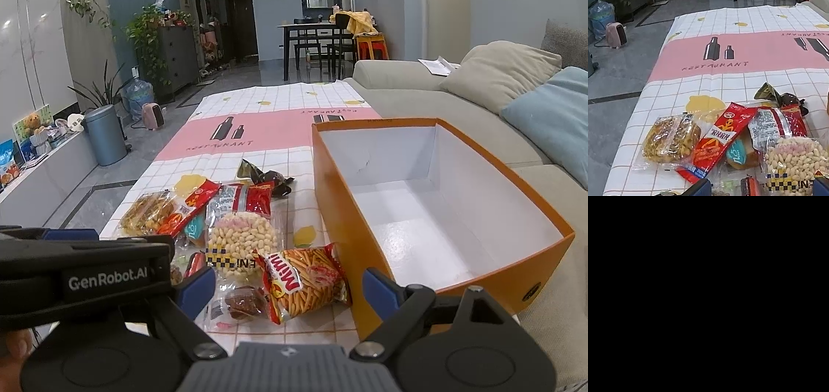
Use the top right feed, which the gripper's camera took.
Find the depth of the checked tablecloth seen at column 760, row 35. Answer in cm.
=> 77.8 centimetres
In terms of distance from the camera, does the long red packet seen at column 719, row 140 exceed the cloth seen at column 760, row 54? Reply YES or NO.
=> NO
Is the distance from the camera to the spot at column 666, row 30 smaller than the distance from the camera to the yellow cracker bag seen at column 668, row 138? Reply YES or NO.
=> NO
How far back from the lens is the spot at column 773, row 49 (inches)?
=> 26.3 inches
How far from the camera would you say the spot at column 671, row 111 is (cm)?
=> 47.5 centimetres
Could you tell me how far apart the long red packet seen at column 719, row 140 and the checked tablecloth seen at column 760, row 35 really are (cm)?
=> 53.0 centimetres
